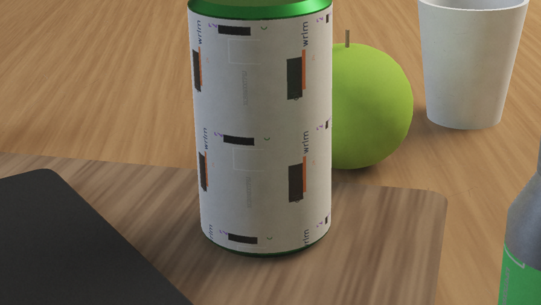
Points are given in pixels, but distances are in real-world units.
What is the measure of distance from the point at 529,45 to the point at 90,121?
0.387m

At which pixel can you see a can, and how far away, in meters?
(262, 122), 0.361 meters

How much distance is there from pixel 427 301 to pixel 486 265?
44mm

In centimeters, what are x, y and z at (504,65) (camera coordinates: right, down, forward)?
(14.9, -5.5, 52.1)

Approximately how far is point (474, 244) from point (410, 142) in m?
0.131

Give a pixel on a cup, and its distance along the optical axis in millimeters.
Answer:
[468, 59], 513 millimeters

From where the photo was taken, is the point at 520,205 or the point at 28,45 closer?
the point at 520,205

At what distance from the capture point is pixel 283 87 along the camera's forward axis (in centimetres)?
35.6

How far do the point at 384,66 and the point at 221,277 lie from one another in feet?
0.511

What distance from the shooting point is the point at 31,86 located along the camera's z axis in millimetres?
640

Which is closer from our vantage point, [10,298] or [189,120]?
[10,298]

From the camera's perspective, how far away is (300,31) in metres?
0.350

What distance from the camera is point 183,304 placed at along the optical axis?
33.7 cm

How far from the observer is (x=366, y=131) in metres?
0.447

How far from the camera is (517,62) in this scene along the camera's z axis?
670 millimetres

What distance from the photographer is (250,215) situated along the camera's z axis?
1.247 ft

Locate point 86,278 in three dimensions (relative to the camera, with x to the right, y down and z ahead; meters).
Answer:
(-0.081, 0.055, 0.358)

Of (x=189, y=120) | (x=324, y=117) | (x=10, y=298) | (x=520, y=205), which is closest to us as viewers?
(x=520, y=205)

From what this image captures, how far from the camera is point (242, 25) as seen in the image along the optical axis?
1.131ft
